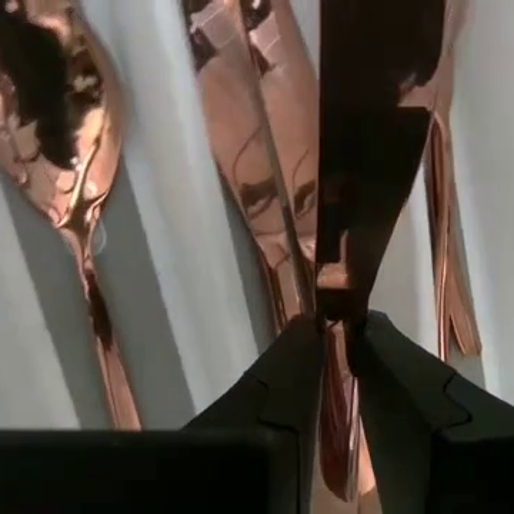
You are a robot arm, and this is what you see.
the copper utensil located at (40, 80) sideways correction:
6.8 centimetres to the left
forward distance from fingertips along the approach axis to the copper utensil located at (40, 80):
1.5 centimetres
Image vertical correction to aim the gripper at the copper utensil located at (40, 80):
Up
